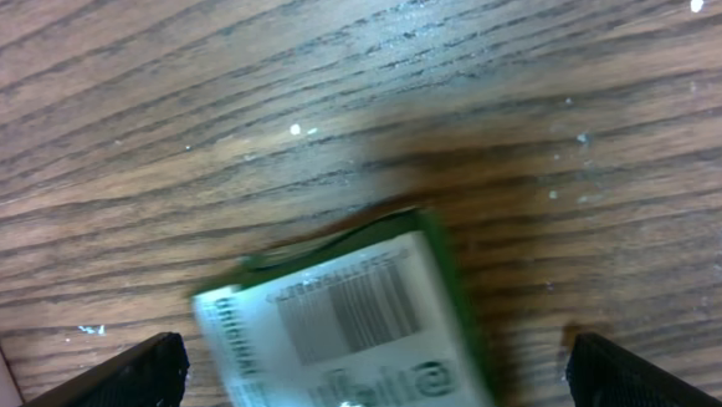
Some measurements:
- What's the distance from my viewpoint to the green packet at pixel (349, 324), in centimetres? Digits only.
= 8.8
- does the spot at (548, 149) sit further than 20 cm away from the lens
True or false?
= False.
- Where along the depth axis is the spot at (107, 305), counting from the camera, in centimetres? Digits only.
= 11.8
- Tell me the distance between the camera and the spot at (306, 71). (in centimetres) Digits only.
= 9.7
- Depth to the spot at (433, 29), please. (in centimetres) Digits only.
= 9.1
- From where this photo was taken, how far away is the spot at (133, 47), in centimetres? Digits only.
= 10.2
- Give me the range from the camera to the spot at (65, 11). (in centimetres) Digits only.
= 10.3
